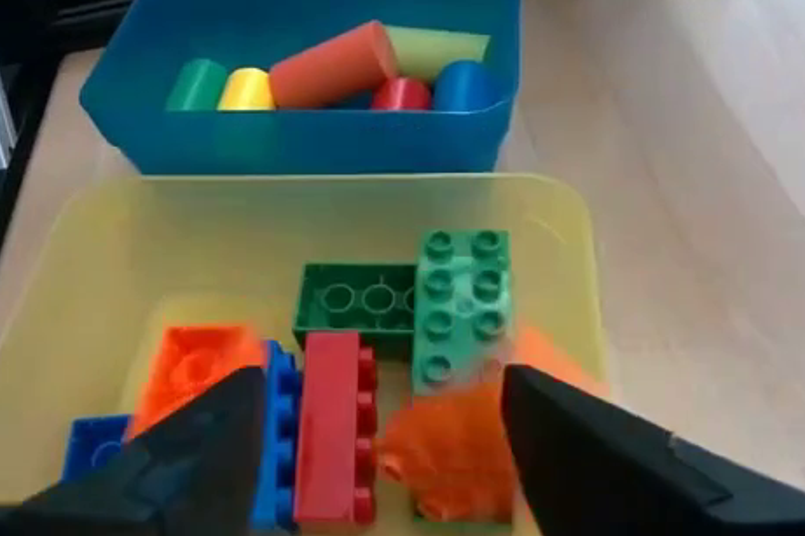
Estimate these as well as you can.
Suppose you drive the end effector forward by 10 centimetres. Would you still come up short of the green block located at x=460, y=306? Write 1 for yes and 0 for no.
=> 0
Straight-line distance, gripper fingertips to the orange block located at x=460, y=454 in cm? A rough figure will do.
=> Around 7 centimetres.
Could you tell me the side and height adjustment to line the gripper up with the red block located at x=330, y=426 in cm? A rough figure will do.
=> Left 1 centimetre, down 4 centimetres.
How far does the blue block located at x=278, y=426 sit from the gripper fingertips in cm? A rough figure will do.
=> Around 8 centimetres.
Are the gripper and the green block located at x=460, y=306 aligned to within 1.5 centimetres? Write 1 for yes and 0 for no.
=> 0
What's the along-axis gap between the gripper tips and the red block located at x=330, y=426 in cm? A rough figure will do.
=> Around 6 centimetres.
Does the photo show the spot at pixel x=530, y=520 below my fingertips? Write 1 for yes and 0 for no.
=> 1.
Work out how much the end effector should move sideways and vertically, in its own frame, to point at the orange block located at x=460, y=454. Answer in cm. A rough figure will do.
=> Go 3 centimetres to the right and 4 centimetres down.
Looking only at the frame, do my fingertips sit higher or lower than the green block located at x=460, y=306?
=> The fingertips are lower in the frame.
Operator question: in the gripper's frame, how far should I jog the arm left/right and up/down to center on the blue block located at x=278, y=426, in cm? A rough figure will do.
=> Aligning the claw with the blue block located at x=278, y=426 in the gripper frame takes 3 centimetres to the left and 5 centimetres down.
